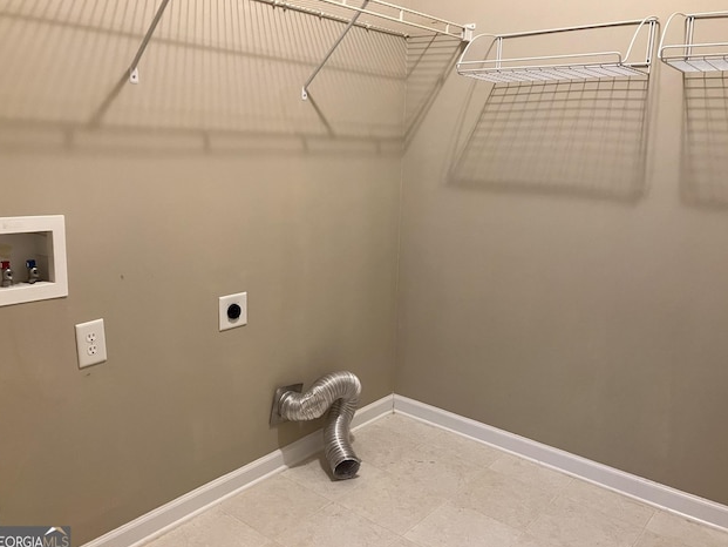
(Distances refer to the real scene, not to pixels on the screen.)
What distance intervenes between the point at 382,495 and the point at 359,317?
73 cm

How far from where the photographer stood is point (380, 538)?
1907 mm

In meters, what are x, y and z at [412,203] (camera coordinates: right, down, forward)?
(0.21, -0.30, 2.59)

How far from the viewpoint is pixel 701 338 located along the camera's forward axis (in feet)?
6.43

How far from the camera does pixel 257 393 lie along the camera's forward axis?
2138 mm

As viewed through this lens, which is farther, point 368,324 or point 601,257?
point 368,324

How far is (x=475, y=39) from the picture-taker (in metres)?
2.31

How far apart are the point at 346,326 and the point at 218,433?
69cm

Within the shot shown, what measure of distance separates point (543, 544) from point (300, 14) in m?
1.92

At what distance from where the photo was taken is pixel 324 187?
2.23 metres

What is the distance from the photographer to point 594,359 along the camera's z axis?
2.19 m

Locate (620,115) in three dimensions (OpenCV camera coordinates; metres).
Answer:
(0.87, -0.53, 2.01)

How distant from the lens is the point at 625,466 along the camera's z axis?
2.19 m

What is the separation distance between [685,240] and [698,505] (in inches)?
36.0

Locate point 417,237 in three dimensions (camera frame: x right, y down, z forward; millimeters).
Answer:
(236, -157, 2598)

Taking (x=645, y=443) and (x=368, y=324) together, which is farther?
(x=368, y=324)

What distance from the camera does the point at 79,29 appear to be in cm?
149

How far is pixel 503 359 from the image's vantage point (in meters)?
2.43

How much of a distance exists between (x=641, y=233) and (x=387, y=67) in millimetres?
1176

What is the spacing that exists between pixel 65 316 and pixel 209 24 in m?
0.93

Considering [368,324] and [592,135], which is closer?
[592,135]
